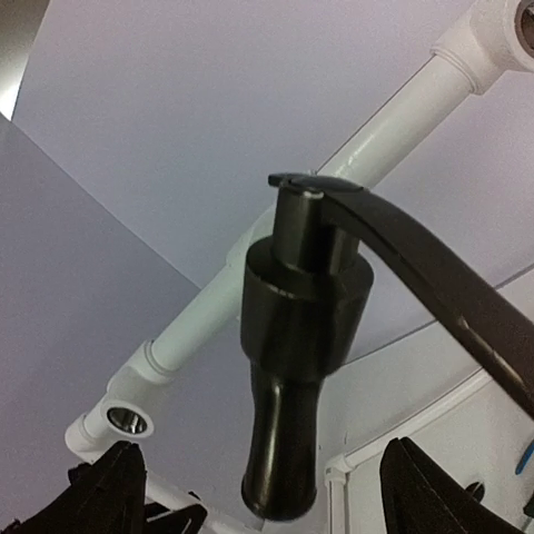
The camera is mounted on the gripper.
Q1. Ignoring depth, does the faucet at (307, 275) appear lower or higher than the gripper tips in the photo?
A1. higher

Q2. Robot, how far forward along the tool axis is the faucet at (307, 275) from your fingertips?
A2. ~2.8 cm

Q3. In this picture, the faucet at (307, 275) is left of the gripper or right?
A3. right

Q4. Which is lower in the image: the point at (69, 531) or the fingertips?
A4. the point at (69, 531)

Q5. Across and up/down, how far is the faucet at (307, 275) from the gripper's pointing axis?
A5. right 1.2 cm / up 4.2 cm

